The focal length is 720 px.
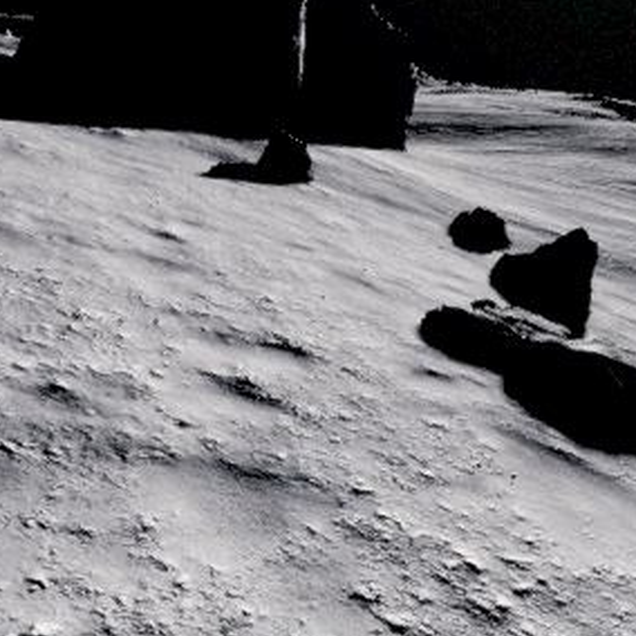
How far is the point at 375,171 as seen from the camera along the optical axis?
2360 centimetres

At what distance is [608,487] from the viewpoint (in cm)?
514

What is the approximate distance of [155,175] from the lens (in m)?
12.2

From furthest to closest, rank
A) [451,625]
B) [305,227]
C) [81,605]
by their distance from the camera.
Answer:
[305,227], [451,625], [81,605]

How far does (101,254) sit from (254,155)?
37.9 feet

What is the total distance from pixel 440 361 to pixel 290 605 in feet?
13.1

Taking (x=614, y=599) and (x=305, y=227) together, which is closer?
(x=614, y=599)

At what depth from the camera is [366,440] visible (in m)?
4.89

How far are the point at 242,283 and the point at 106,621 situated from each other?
507 cm

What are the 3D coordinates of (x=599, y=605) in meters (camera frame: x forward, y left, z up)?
(3.70, -1.49, -1.51)

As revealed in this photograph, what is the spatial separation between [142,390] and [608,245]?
67.2 ft

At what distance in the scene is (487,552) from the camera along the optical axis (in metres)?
3.94

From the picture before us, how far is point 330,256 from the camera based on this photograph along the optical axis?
10.00 metres

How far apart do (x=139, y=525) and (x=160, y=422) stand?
105 centimetres

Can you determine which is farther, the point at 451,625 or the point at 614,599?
the point at 614,599

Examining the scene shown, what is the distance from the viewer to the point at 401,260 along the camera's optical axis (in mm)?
11221

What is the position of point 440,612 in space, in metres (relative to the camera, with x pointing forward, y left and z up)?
(3.36, -0.58, -1.37)

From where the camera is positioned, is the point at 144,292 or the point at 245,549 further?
the point at 144,292

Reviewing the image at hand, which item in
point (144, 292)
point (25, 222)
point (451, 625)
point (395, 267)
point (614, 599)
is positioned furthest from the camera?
point (395, 267)

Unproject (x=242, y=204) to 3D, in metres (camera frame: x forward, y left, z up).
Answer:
(11.81, 1.18, 1.86)

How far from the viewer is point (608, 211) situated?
29865 millimetres

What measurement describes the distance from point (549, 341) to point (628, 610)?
3762 mm

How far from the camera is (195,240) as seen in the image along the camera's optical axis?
351 inches
